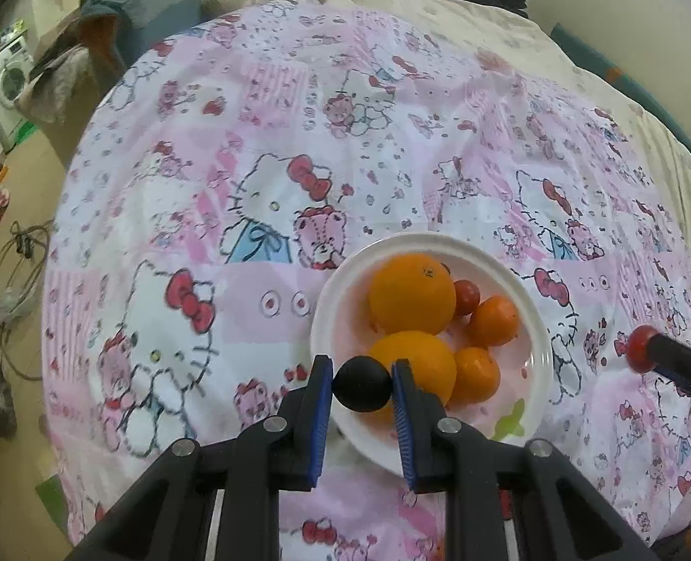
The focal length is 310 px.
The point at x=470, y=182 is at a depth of 12 in.
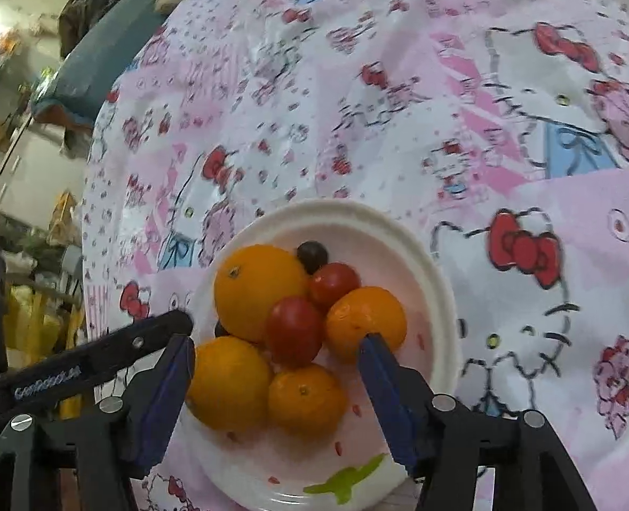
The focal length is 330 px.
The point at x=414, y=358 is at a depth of 6 in.
